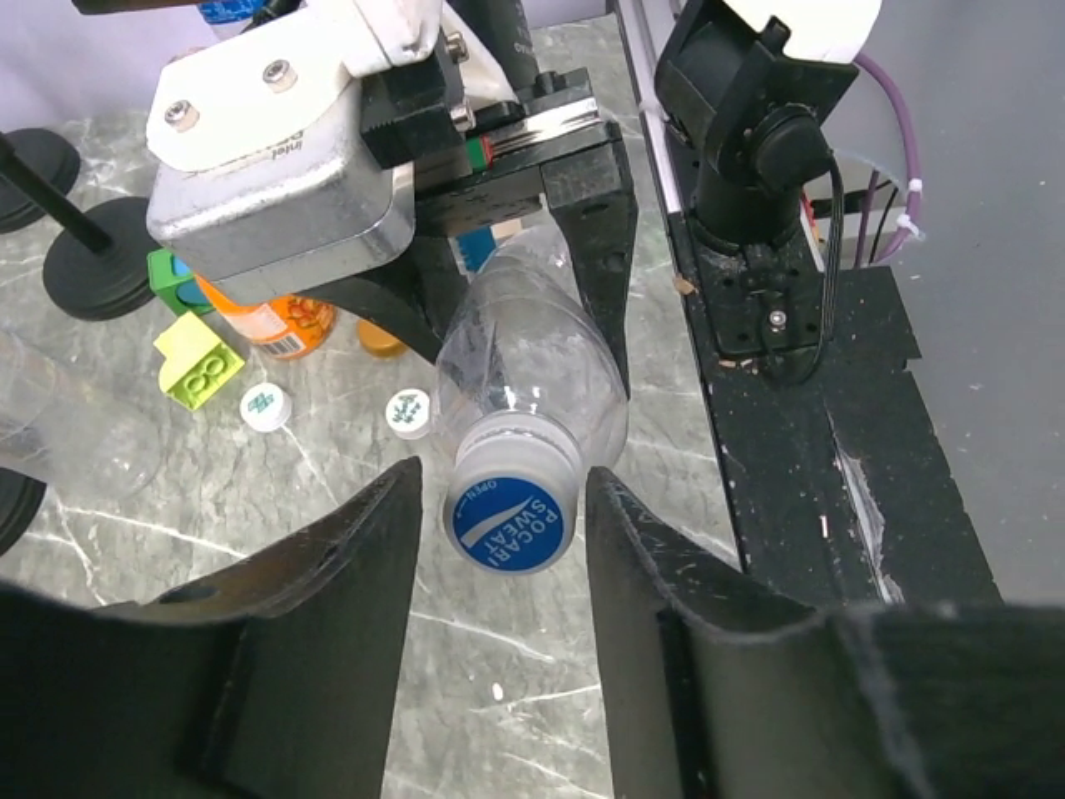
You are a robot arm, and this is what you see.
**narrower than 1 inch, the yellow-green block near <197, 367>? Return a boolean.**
False

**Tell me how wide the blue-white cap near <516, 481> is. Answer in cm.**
2.7

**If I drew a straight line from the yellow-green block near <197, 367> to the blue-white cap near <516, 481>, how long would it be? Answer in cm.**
36.1

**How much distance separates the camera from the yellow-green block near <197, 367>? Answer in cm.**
42.3

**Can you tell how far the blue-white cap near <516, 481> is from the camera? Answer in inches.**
5.3

